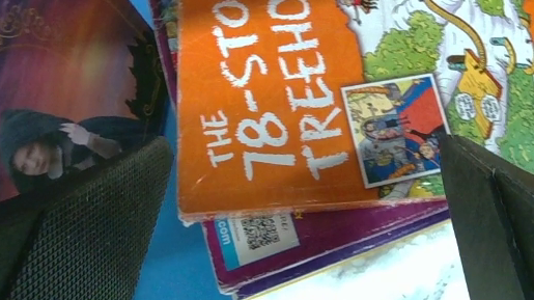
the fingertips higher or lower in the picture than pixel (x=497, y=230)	Higher
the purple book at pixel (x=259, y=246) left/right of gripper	Left
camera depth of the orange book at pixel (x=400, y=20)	181 millimetres
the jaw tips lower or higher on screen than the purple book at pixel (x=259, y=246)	Higher
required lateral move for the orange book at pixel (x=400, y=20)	Right
